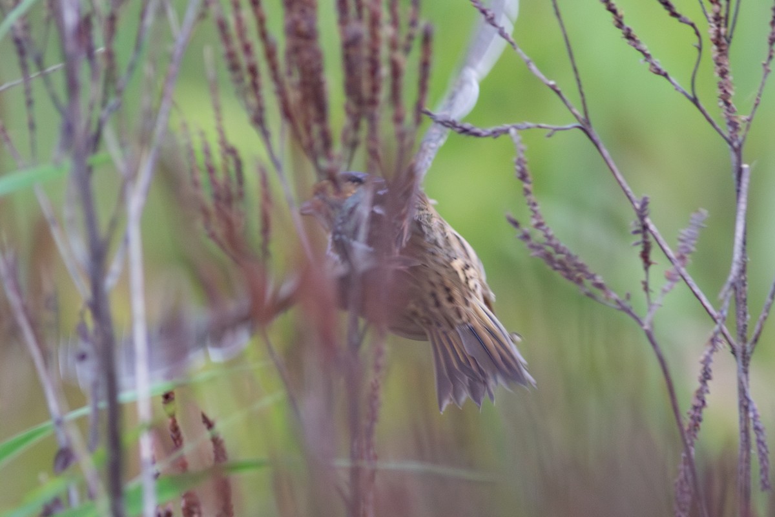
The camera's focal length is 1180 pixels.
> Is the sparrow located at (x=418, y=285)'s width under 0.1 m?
yes
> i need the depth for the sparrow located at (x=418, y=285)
It's 514 mm away.
